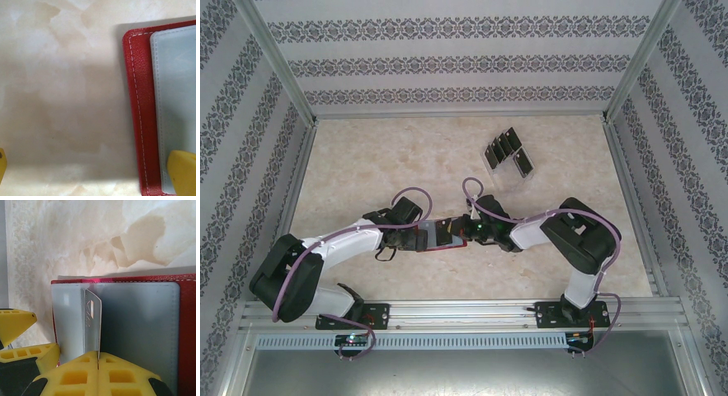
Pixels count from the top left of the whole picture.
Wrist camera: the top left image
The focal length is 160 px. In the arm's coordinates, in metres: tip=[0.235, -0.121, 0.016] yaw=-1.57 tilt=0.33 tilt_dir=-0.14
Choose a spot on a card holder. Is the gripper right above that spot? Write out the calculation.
Card holder: at (140, 100)
Spot straight below the gripper: (86, 152)
Gap right in the picture ~ 0.030 m
Gap up in the picture ~ 0.032 m
Picture right, in the arm's axes = (cos(yaw), sin(yaw)) = (cos(-1.57), sin(-1.57)) = (0.001, -1.000)
Picture up, in the arm's axes = (-sin(yaw), cos(yaw)) = (1.000, 0.001)
Move = gap right * picture right + gap up * picture up = 0.030 * (0.001, -1.000) + 0.032 * (1.000, 0.001) = (0.032, -0.030) m
Goal = tip + move = (0.235, -0.121) + (0.032, -0.030) = (0.267, -0.151) m
Distance to move = sqrt(0.032**2 + (-0.030)**2) = 0.044 m
Lined up (within 0.02 m)? 0.044 >= 0.02, so no
